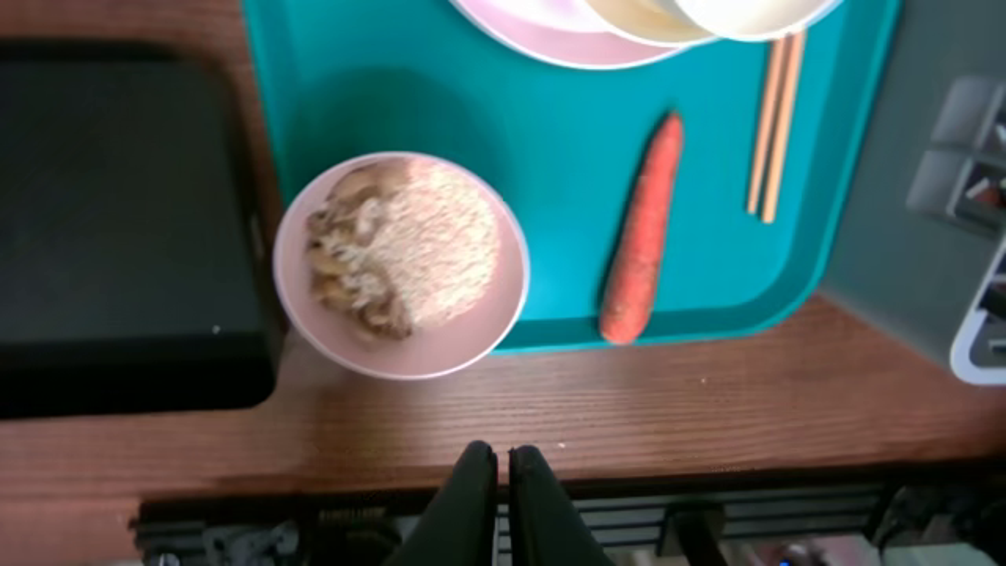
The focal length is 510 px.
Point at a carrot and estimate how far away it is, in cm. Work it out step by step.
Pixel: (631, 291)
Edges: (620, 343), (665, 119)
Apparent size = √((665 − 620)² + (343 − 119)²) = 228 px
Real size ≈ 12.3 cm
Distance = focal length × real size / apparent size = 510 × 12.3 / 228 = 27.5 cm
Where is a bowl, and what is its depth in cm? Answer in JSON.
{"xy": [448, 346], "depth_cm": 27.9}
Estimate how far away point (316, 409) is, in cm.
33.5
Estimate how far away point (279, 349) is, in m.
0.295
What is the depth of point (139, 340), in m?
0.299
